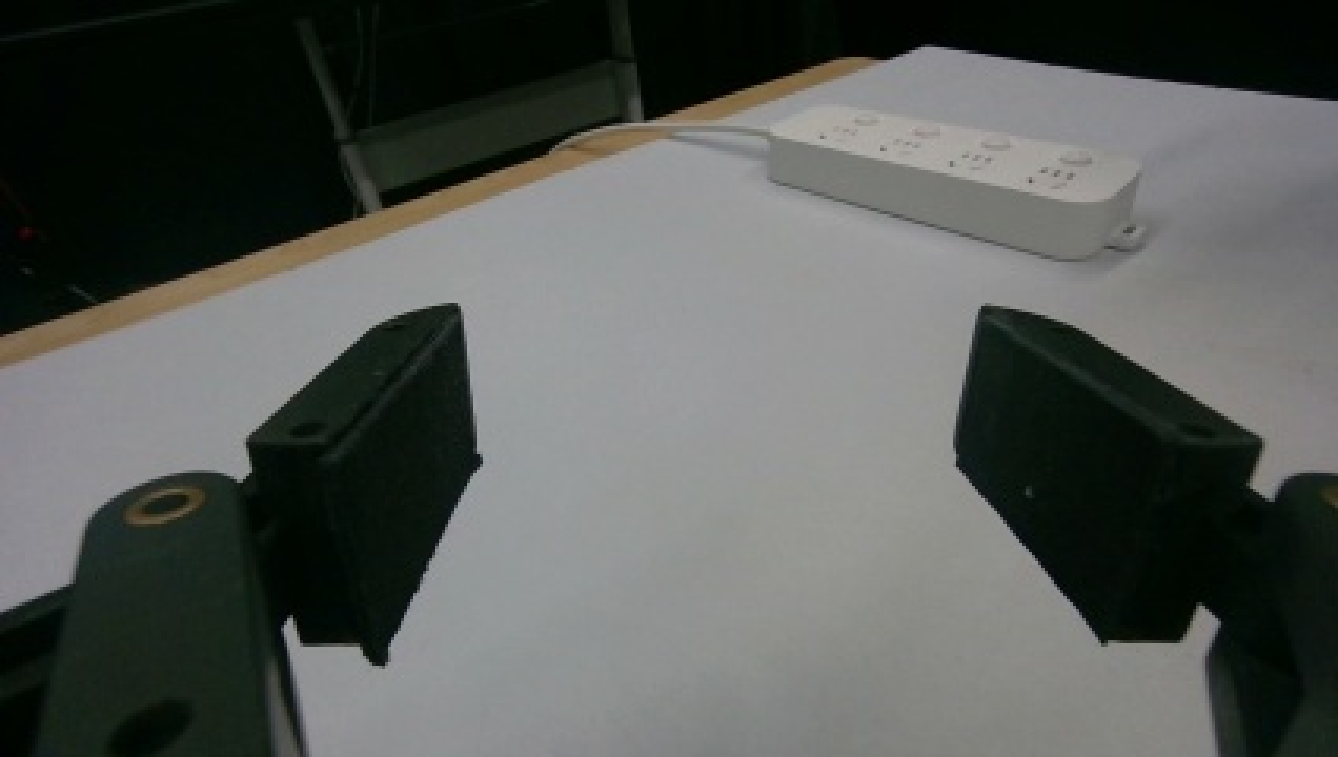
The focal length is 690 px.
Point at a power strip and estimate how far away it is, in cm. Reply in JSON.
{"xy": [1033, 197], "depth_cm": 33.1}
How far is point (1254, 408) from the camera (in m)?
0.245
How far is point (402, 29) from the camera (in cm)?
166.4
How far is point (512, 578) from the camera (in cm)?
22.3
